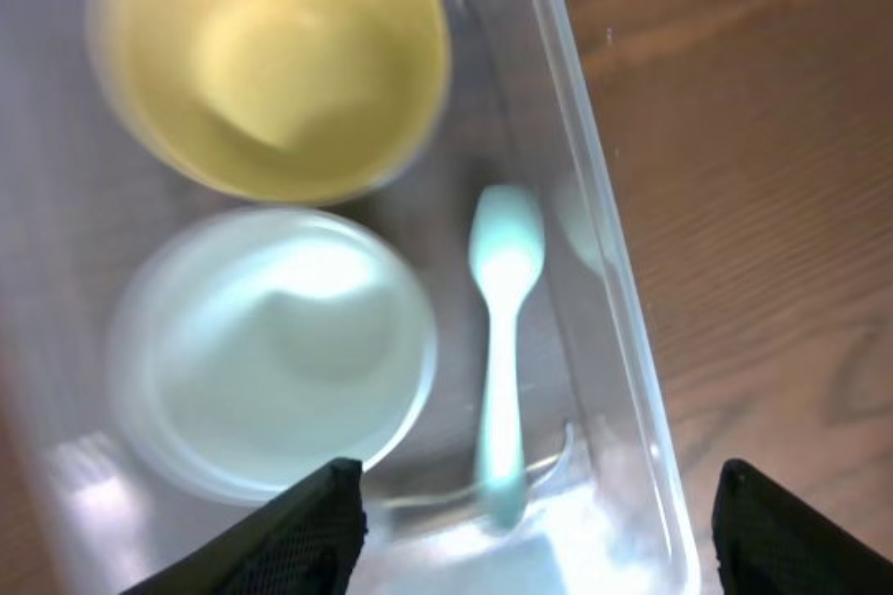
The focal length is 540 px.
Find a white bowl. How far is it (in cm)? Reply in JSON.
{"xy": [273, 331], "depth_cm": 25.7}
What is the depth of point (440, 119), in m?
0.27
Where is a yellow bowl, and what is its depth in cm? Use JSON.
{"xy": [278, 93], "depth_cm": 23.7}
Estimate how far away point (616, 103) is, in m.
0.28
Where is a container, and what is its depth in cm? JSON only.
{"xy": [93, 204], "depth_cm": 24.4}
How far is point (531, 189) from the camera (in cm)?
27.3
